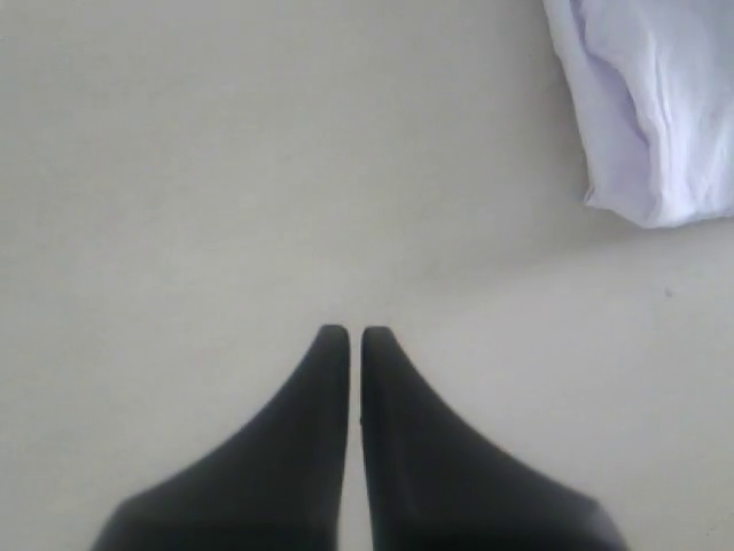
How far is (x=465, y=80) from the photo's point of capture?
0.29 m

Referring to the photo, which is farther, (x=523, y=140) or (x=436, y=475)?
(x=523, y=140)

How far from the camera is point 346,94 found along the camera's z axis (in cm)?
28.1

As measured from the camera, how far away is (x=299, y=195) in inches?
10.53

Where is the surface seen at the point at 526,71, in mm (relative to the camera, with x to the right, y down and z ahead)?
(87, -95, 304)

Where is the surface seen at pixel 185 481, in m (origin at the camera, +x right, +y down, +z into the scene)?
(-0.019, 0.025, 0.062)

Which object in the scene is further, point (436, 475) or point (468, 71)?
point (468, 71)

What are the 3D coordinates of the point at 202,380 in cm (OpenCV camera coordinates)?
(-7.0, 5.6, 24.4)

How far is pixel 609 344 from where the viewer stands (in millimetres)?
284

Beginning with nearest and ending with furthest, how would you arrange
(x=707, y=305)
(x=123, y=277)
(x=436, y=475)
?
(x=436, y=475) → (x=123, y=277) → (x=707, y=305)

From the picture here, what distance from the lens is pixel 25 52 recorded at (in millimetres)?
247

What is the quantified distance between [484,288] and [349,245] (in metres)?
0.07

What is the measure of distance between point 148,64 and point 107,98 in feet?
0.08

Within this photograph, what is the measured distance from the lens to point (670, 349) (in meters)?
0.29

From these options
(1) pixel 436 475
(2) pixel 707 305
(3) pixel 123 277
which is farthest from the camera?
(2) pixel 707 305

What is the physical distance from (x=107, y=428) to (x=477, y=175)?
20.3 cm

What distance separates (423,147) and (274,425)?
22.1 cm

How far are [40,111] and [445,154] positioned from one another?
0.18 metres

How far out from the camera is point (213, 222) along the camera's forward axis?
0.26 meters

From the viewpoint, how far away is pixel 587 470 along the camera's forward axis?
10.72 inches

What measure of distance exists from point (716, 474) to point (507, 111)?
21.6 centimetres

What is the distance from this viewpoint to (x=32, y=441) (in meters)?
0.22
